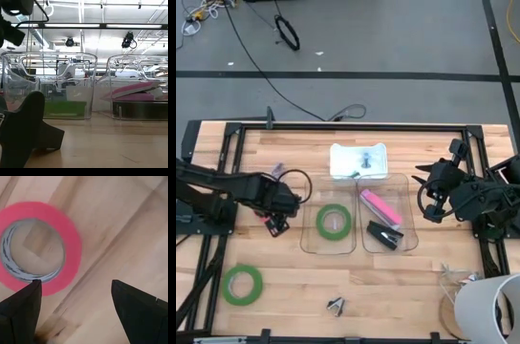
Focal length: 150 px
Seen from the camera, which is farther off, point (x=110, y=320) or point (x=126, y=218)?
Point (x=110, y=320).
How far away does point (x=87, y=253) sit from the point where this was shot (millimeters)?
205 mm.
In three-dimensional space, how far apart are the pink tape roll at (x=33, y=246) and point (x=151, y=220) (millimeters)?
153 mm.
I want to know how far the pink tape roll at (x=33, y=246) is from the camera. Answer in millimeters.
202 mm.
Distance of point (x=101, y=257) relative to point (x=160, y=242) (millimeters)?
73 mm.
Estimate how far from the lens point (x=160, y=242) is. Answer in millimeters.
201 mm.
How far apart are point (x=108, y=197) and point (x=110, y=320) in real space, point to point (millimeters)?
174 mm.
